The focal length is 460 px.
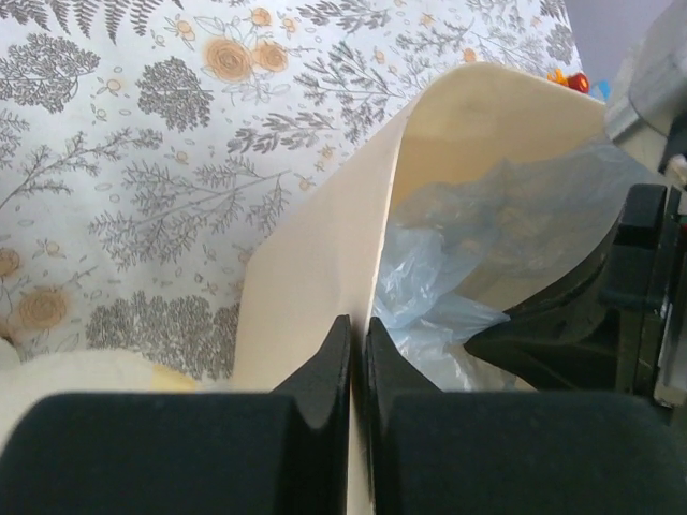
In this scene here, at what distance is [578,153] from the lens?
198mm

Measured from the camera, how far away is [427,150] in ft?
0.640

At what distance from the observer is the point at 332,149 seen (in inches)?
17.63

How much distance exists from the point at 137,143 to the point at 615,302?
359mm

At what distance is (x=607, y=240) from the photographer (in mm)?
162

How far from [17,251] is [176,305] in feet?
0.365

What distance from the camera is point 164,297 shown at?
0.368 m

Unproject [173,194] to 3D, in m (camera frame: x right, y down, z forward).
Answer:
(-0.137, -0.051, 0.380)

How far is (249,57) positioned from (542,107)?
1.033ft

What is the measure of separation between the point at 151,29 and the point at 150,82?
46mm

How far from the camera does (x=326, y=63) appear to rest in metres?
0.457

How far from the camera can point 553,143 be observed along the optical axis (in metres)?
0.198

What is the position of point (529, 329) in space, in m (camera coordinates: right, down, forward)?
(0.076, 0.030, 0.183)

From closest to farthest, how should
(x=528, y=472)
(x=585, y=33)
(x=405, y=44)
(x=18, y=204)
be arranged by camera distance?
(x=528, y=472) → (x=18, y=204) → (x=405, y=44) → (x=585, y=33)

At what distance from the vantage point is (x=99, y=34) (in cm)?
37.2

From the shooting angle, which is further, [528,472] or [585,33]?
[585,33]

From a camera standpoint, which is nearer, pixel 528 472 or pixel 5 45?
pixel 528 472
